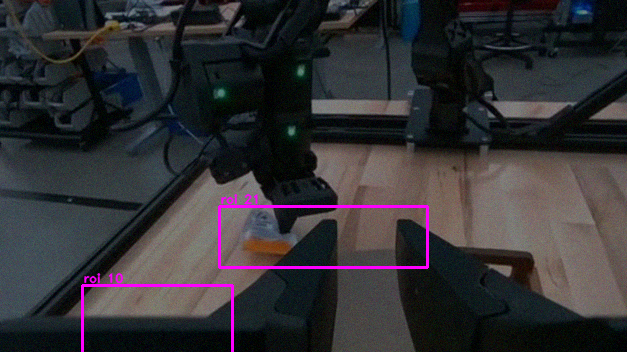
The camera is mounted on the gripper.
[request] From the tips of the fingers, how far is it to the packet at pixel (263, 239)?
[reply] Approximately 14.2 inches.
